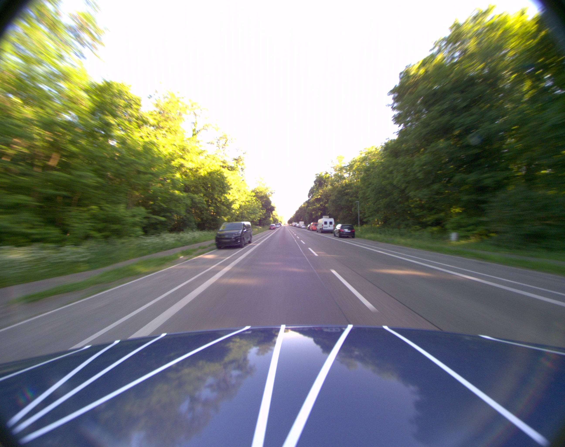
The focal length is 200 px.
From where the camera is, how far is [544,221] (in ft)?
32.5

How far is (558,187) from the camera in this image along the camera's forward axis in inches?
409

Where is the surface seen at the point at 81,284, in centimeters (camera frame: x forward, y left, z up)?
(682, 695, -201)

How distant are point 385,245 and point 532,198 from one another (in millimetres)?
7553

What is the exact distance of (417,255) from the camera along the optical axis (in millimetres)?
10226

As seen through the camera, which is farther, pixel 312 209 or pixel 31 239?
pixel 312 209

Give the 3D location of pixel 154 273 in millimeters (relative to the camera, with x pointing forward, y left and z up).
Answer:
(7950, 5188, -1913)

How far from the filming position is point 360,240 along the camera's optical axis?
19.0 meters

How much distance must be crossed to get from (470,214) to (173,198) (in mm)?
25808

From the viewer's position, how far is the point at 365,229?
30932 millimetres

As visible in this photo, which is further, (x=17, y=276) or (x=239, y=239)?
(x=239, y=239)

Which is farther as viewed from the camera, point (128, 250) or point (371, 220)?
point (371, 220)

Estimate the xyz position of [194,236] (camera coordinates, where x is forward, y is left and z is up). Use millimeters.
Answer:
(20007, 8956, -1048)

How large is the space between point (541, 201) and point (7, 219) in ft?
75.8

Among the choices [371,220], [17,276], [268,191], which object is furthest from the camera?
[268,191]

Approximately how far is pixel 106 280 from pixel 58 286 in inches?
52.5

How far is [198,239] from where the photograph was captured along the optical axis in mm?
20007

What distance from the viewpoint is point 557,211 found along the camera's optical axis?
9.13m

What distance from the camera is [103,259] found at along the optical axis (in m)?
9.82

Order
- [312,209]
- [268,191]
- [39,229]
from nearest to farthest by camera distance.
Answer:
[39,229], [312,209], [268,191]

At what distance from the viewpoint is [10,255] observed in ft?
22.8

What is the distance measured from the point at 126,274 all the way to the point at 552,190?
21416 mm

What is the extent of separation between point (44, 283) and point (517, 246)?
2205cm
